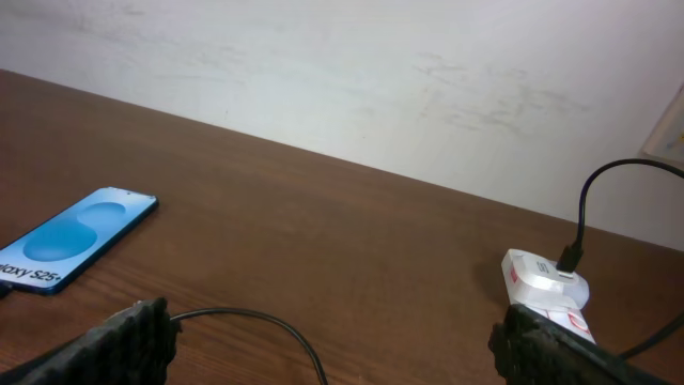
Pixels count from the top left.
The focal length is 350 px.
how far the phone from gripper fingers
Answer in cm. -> ~34.1 centimeters.
